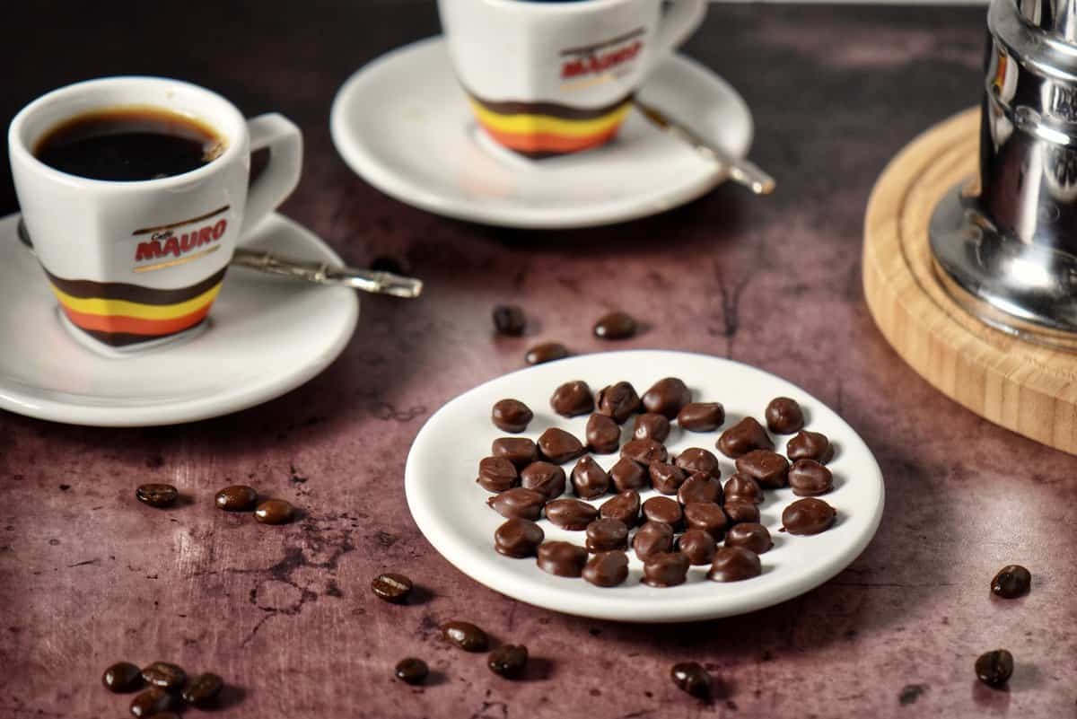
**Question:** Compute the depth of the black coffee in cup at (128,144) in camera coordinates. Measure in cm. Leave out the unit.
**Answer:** 59.9

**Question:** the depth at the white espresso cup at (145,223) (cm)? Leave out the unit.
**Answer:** 57.3

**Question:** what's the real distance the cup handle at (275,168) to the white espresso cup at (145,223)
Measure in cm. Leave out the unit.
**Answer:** 6.3

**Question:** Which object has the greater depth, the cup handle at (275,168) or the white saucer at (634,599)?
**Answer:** cup handle

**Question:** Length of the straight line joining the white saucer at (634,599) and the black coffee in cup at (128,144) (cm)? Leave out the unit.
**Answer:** 19.3

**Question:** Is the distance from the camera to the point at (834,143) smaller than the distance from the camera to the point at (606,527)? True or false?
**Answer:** false

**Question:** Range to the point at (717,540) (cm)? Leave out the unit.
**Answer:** 54.7

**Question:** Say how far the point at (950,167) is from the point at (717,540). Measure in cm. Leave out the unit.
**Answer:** 18.2

